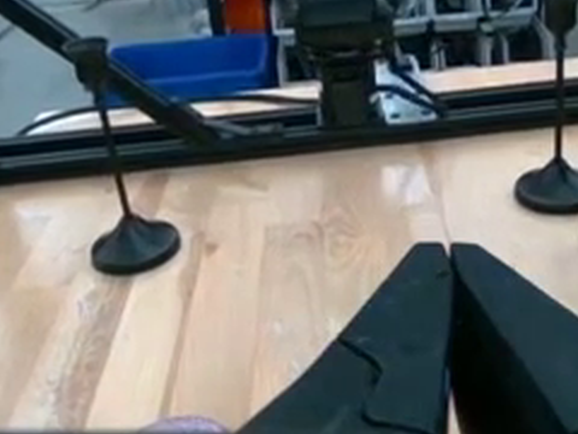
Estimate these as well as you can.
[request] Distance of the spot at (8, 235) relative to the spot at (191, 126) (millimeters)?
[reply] 184 mm
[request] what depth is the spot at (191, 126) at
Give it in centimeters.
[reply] 74.2 cm
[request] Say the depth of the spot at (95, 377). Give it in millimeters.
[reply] 503 mm
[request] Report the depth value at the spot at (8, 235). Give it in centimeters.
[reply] 68.4 cm
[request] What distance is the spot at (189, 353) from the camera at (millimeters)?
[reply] 511 mm
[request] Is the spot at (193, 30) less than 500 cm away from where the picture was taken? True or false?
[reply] true
